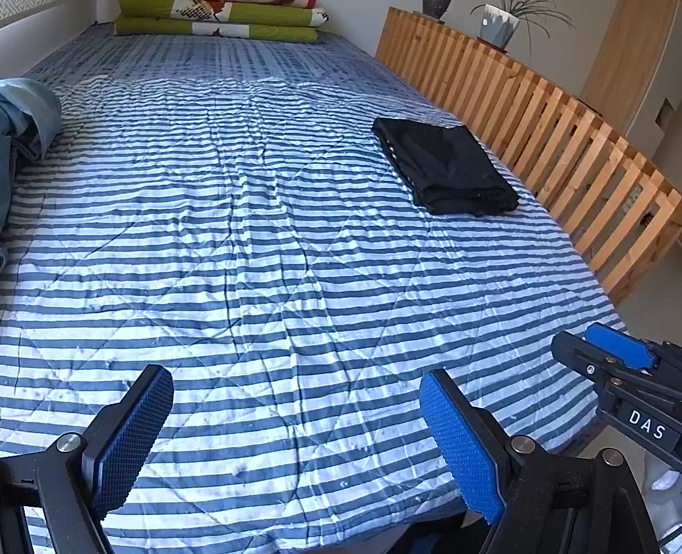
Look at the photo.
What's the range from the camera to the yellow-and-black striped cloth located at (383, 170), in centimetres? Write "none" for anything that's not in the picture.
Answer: none
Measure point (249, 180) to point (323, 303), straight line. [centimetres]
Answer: 23.6 cm
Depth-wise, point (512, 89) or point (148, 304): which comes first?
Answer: It's point (148, 304).
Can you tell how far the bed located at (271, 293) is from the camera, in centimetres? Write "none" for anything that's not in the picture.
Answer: It's about 37.6 cm away.
